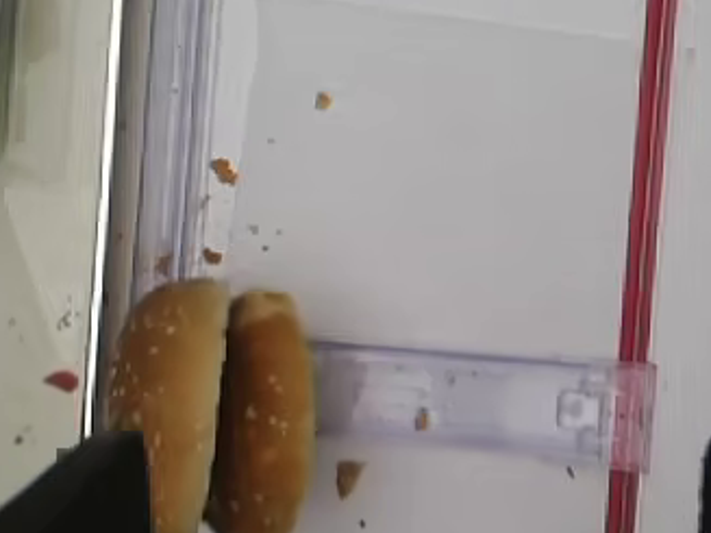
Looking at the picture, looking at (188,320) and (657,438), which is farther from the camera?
(657,438)

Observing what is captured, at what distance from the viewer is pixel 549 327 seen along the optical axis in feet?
1.231

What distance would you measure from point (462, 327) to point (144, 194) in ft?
0.403

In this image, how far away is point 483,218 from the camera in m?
0.376

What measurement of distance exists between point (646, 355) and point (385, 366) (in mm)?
93

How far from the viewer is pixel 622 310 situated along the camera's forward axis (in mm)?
372

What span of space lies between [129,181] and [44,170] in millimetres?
32

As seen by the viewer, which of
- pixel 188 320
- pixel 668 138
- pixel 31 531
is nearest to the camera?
pixel 31 531

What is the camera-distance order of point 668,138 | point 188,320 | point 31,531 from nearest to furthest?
1. point 31,531
2. point 188,320
3. point 668,138

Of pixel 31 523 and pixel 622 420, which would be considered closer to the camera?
pixel 31 523

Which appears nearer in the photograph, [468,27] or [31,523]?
[31,523]

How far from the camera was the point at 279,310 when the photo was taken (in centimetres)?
31.5

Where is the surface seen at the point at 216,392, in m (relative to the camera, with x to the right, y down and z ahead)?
(-0.037, 0.034, 0.288)

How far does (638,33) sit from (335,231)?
5.07 inches

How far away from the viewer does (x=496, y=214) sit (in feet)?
1.232

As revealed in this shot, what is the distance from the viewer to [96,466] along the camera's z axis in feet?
0.355

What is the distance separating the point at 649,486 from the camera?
373 millimetres

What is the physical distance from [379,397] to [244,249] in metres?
0.072

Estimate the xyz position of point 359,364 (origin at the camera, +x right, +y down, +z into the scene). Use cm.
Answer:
(0.2, 3.5, 38.2)

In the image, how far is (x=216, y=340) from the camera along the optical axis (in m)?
0.295

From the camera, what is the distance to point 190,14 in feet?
1.257

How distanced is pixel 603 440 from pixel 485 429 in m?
0.042

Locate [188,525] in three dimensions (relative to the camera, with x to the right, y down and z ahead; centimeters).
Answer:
(-4.4, 6.9, 29.0)
